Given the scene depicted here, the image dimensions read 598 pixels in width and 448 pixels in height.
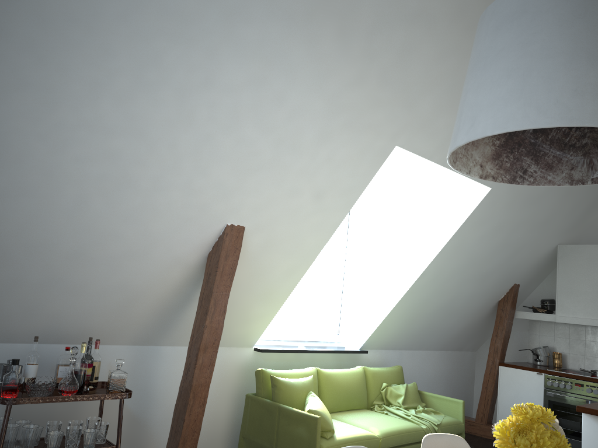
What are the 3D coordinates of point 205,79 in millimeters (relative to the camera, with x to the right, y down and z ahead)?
(-498, -771, 2753)

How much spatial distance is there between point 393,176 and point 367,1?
6.50 ft

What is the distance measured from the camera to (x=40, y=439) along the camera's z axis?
3.18 m

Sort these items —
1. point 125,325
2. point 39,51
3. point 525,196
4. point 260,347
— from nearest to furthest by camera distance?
point 39,51
point 125,325
point 260,347
point 525,196

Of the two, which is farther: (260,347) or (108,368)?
(260,347)

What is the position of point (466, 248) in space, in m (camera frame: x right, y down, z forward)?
(1.68, 0.24, 5.20)

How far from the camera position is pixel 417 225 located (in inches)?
206

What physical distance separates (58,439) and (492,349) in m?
5.05

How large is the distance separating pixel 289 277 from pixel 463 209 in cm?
186

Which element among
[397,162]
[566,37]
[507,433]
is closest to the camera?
[566,37]

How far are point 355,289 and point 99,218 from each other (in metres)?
3.31

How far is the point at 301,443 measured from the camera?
147 inches

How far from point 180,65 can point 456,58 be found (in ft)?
6.22

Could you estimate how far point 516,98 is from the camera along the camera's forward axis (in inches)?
59.6

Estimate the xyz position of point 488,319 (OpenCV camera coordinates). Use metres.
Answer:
(2.42, 1.22, 6.62)

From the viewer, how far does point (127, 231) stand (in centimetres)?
315

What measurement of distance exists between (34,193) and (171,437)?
187 centimetres

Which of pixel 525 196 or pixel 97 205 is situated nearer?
pixel 97 205

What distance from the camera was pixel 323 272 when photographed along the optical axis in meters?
27.5

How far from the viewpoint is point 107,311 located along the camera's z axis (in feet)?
11.4

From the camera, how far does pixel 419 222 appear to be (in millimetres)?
5228

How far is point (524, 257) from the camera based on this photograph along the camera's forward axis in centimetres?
596

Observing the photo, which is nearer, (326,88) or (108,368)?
(326,88)
